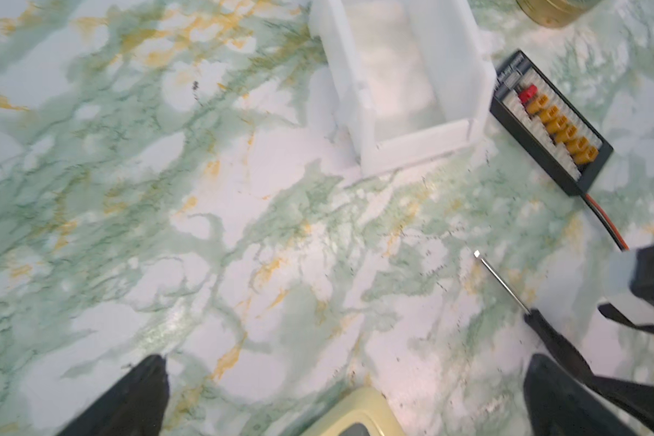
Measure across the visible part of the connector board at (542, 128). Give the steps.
Actual size ≈ 7.0 cm
Edge pixels: (523, 147), (570, 102)
Size in the image = √((570 - 523)² + (147 - 102)²) = 65 px
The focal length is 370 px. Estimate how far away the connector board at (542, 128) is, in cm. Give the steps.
Distance from the camera = focal length × actual size / size in the image = 370 × 7.0 / 65 = 39.8 cm
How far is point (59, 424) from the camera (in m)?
0.252
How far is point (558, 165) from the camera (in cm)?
36.9
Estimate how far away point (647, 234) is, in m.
0.395
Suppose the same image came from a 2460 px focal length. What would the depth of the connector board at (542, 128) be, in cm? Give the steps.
Distance from the camera = focal length × actual size / size in the image = 2460 × 7.0 / 65 = 264.9 cm
